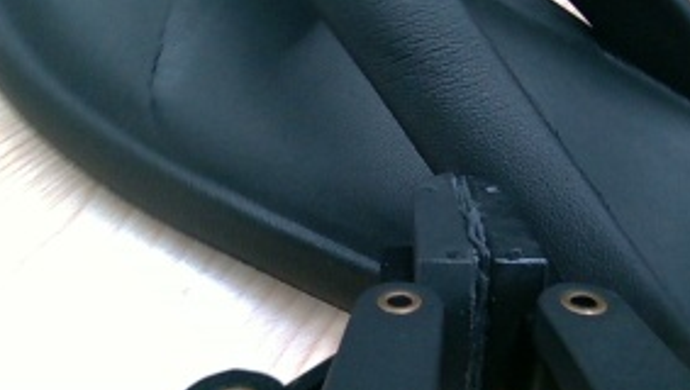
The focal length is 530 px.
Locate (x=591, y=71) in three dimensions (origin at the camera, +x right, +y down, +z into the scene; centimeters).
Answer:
(8.5, -4.3, 17.5)

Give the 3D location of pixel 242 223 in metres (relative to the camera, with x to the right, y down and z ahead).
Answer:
(-0.021, 0.006, 0.116)

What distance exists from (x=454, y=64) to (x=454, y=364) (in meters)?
0.054

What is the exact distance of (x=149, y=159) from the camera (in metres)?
0.115

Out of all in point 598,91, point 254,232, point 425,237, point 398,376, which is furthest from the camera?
point 598,91

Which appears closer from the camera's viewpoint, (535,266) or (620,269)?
(535,266)

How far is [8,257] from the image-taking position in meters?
0.126

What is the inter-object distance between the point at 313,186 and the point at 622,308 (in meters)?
0.081

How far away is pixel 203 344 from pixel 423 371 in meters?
0.077

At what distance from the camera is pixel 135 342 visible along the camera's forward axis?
4.79 inches

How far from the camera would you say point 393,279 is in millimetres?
88

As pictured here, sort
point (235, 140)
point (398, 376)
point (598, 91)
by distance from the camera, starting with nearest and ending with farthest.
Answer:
1. point (398, 376)
2. point (235, 140)
3. point (598, 91)

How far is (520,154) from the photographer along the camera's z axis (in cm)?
9.7

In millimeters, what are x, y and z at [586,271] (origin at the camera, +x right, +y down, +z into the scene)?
(47, 15, 97)

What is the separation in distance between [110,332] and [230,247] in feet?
0.103

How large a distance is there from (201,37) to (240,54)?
12 mm

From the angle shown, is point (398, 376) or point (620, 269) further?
point (620, 269)

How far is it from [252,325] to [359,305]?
61mm

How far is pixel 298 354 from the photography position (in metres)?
0.125

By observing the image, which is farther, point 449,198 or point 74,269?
point 74,269

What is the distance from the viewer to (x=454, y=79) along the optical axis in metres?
0.098

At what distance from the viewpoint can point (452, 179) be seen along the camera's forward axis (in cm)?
10.2

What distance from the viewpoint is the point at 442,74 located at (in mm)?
98
